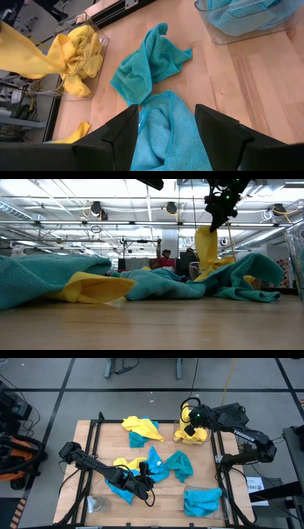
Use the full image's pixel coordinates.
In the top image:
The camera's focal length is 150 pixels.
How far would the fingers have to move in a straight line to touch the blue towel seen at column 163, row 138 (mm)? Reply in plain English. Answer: approx 165 millimetres
